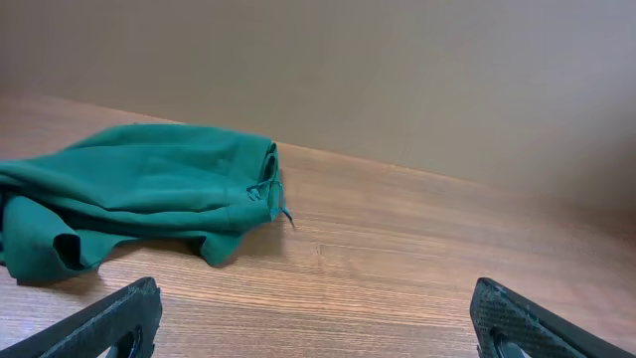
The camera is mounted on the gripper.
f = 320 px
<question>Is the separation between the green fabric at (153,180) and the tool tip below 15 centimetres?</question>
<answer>no</answer>
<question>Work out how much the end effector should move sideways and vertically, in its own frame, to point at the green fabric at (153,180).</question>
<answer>left by 18.7 centimetres and down by 8.9 centimetres</answer>
